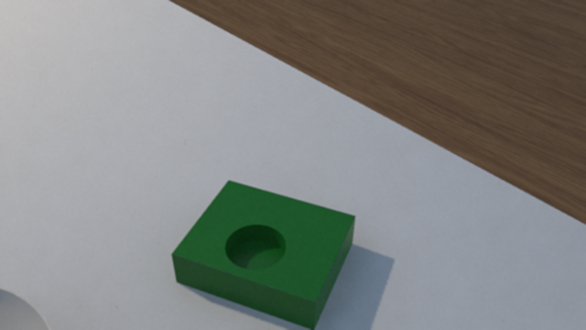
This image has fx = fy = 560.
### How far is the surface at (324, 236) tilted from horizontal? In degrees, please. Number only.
0

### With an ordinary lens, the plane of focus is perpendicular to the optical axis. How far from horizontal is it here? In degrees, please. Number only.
51

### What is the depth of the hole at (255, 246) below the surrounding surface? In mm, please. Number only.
17

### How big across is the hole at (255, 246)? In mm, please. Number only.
47

